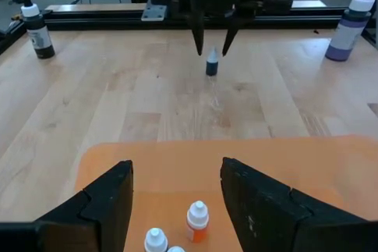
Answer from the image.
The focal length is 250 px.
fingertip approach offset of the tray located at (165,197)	12 centimetres.
